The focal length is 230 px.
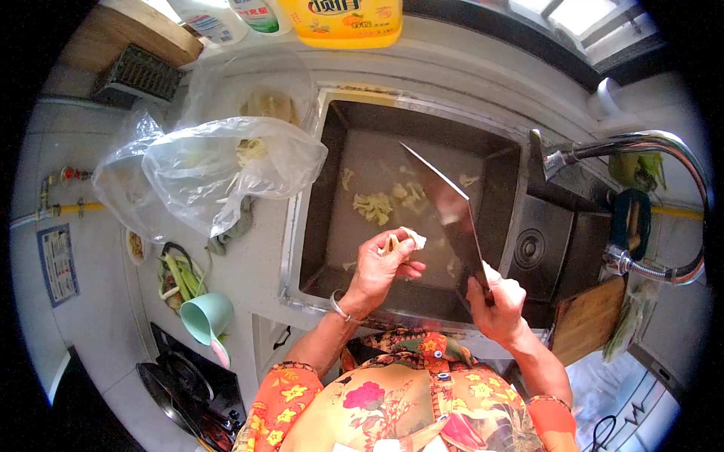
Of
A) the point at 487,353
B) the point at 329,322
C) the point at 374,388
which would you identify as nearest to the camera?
the point at 374,388

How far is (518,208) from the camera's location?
36.3cm

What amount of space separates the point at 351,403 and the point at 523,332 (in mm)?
233

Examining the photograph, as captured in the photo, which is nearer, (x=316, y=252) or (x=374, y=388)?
(x=374, y=388)

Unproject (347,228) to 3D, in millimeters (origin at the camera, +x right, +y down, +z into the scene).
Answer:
(-46, -22, 553)

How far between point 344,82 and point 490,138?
36.3cm

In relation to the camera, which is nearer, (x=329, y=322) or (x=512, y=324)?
(x=512, y=324)

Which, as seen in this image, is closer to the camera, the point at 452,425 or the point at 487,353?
the point at 452,425

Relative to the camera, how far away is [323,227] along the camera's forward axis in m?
0.55

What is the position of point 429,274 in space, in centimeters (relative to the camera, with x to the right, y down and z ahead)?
(15.2, 9.0, 54.6)

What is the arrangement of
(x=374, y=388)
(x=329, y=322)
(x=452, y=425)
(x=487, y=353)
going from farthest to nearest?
(x=487, y=353)
(x=329, y=322)
(x=374, y=388)
(x=452, y=425)

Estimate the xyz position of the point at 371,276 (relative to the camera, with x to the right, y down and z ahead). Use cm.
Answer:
(0.6, 5.0, 29.6)

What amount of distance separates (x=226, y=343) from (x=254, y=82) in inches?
24.09

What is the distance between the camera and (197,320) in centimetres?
35.2

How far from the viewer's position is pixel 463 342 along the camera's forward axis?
0.42 m

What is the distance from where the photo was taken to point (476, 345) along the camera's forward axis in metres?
0.43

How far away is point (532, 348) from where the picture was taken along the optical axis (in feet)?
0.77

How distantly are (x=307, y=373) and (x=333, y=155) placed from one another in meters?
0.46

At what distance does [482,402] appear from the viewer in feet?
0.61

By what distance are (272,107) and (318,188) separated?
253 millimetres

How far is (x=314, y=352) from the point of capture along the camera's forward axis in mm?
301

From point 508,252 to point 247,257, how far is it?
51.2cm

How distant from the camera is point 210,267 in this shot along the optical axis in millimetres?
440
